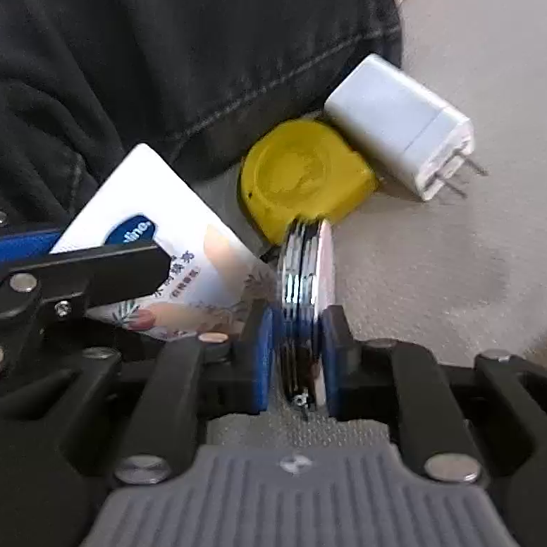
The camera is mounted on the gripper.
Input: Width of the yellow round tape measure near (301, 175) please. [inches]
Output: 2.4 in
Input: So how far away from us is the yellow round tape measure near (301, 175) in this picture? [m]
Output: 0.253 m
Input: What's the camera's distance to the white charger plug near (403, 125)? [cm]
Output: 23.9 cm
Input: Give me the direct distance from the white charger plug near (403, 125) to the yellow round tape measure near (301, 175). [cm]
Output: 5.5 cm
